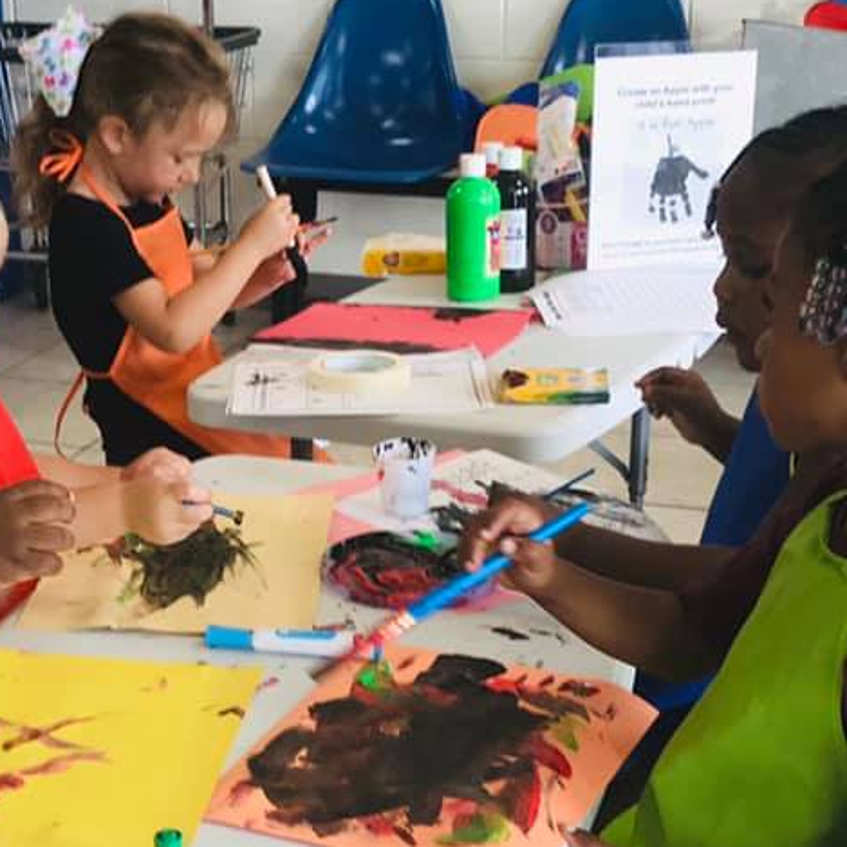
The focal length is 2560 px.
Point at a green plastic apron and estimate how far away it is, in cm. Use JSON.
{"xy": [735, 804], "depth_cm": 162.8}
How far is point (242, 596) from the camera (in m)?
1.769
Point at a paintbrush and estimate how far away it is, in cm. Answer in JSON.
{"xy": [459, 586], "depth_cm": 171.6}
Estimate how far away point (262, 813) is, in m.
1.500
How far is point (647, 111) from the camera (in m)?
2.552
